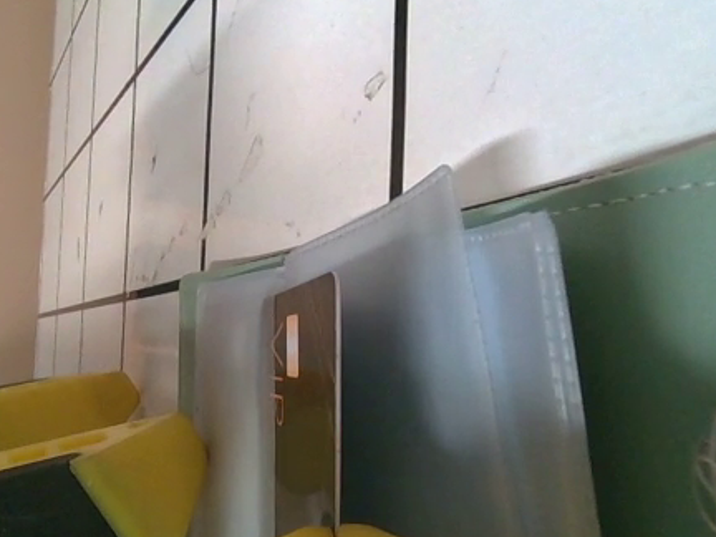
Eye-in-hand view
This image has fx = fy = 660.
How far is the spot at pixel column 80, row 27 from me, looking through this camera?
That's 0.447 m.
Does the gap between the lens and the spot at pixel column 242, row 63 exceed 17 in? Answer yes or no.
No
